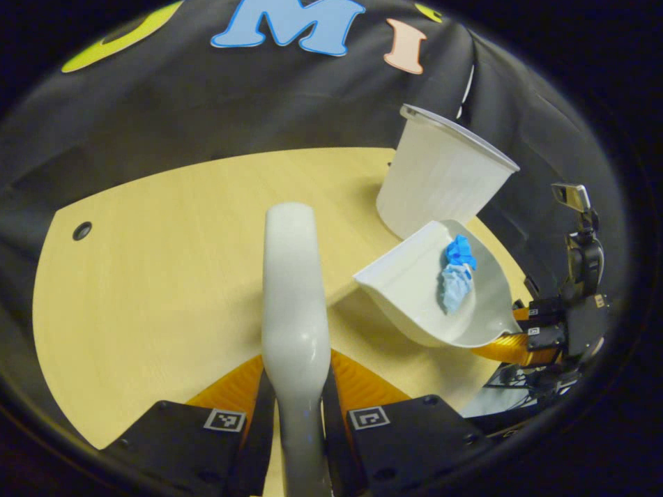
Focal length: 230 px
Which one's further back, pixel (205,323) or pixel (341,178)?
Looks like pixel (341,178).
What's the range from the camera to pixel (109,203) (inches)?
The depth is 10.0 inches.
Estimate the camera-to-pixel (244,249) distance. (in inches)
The depth is 10.9 inches.
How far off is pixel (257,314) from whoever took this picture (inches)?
About 8.9 inches.
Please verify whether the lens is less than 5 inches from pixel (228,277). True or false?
false
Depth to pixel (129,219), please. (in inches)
Pixel (129,219) sits about 9.8 inches away.
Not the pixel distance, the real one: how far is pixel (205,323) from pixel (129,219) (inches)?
Looks like 9.9 inches.
